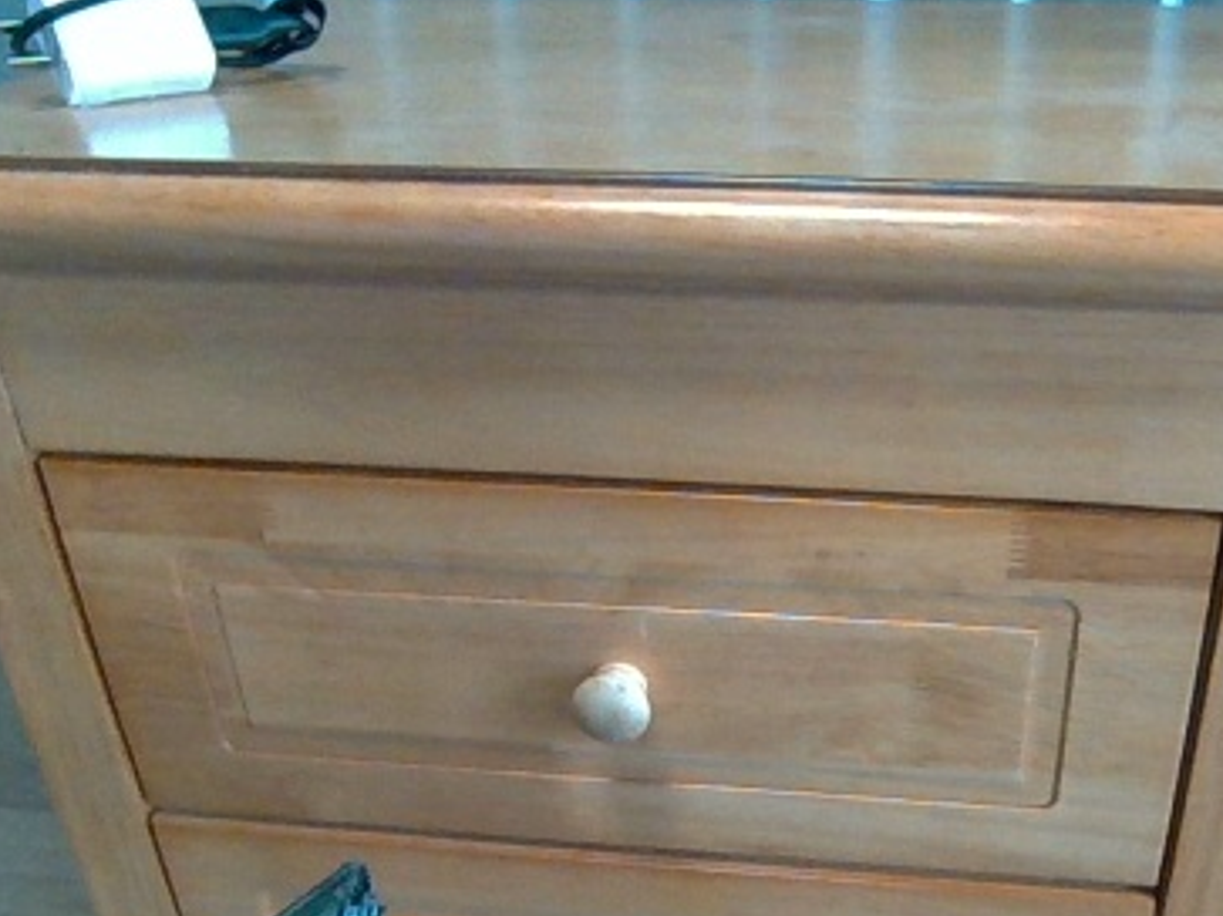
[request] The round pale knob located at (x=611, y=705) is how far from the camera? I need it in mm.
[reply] 426 mm
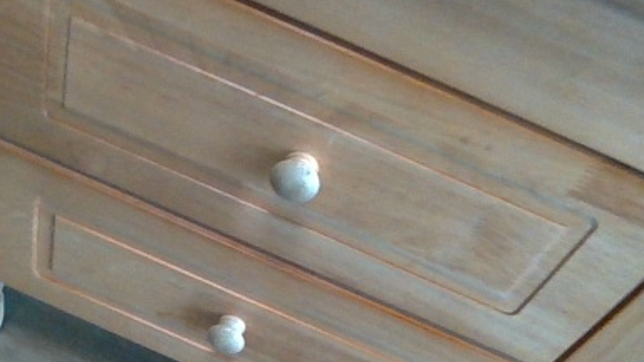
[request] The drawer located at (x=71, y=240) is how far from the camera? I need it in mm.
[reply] 449 mm
